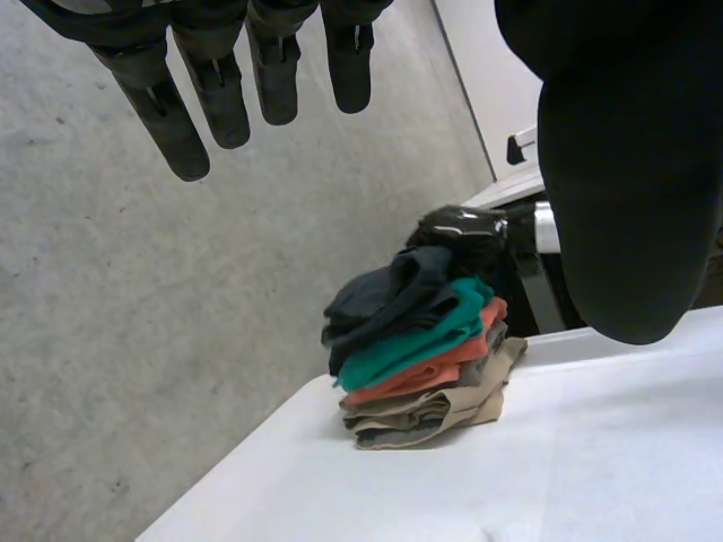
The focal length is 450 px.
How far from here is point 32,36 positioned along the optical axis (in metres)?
0.664

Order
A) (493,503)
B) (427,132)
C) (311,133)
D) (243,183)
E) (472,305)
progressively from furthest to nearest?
(427,132) > (311,133) > (243,183) > (472,305) > (493,503)

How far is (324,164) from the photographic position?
1216mm

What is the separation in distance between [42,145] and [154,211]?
0.180 m

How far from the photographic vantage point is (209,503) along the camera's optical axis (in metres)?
0.619

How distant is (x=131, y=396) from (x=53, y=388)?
0.105 metres

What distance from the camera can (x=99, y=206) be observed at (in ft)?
2.245

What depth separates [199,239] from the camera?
32.33 inches

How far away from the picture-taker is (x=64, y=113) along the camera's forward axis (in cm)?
67.4

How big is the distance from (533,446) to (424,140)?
5.272ft

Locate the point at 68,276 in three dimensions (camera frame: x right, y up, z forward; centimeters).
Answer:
(-41.6, -0.2, 62.2)

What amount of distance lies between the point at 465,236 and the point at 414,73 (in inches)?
65.51

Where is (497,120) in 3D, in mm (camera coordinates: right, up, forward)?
(727, 834, 2381)

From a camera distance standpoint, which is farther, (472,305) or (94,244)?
(94,244)

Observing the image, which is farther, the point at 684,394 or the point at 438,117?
the point at 438,117

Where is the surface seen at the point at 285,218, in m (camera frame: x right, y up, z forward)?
(-0.180, 0.131, 1.033)

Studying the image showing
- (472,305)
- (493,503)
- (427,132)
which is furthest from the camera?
(427,132)

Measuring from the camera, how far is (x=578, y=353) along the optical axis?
1.993ft

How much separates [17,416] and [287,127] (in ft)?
2.732

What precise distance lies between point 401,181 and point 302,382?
898mm

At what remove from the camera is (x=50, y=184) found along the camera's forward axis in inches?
24.88

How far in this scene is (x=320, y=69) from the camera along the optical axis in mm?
1318
